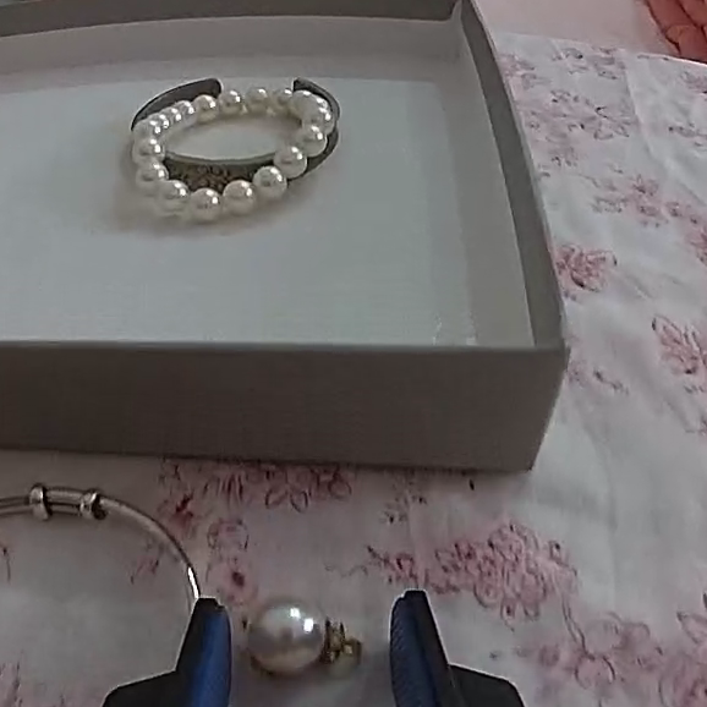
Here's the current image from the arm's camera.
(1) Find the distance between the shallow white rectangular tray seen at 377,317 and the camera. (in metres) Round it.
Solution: 0.17
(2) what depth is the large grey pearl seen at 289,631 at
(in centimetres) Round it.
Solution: 12
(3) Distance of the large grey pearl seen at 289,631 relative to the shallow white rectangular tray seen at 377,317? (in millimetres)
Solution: 83
